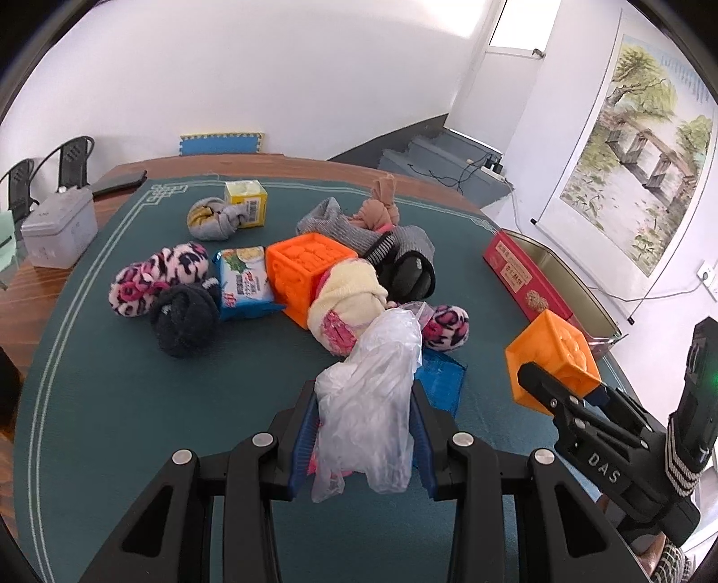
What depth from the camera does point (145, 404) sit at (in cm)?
13.3

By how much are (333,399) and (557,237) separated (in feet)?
5.060

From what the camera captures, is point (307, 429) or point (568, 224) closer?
point (307, 429)

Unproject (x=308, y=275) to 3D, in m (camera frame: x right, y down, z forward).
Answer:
(-0.037, -0.027, 0.181)

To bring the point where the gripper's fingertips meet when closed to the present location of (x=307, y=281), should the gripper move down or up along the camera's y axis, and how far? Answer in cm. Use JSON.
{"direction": "up", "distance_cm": 5.8}

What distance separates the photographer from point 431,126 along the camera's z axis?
6.016 ft

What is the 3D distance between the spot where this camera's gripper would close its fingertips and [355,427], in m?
0.035

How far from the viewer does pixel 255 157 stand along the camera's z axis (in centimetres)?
52.2

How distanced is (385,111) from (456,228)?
177.1cm

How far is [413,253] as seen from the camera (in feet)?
0.821

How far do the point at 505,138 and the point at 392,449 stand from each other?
2022 millimetres

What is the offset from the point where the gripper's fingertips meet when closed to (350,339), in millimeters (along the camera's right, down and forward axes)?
(-8, -19, 53)

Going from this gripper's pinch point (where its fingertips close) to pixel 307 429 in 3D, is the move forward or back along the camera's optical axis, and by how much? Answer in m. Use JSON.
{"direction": "back", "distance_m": 0.046}

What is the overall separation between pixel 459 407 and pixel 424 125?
2326 mm

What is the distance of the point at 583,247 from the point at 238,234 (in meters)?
1.466

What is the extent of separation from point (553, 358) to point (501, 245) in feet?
0.968

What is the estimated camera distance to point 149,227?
0.837 ft

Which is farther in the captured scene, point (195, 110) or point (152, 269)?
point (195, 110)

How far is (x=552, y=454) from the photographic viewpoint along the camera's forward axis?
6.2 cm

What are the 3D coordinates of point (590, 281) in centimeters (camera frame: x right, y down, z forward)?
(112.1, -17.0, 101.1)

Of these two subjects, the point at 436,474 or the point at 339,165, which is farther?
the point at 339,165

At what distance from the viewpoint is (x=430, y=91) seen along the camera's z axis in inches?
61.74

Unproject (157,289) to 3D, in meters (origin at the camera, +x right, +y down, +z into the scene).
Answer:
(-0.156, -0.020, 0.166)

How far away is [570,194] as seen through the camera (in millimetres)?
1031

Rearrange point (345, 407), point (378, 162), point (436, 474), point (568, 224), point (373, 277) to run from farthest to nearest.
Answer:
point (378, 162), point (568, 224), point (373, 277), point (345, 407), point (436, 474)

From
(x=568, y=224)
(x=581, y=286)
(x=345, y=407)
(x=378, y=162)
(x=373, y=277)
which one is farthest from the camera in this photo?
(x=378, y=162)

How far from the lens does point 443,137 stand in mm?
1882
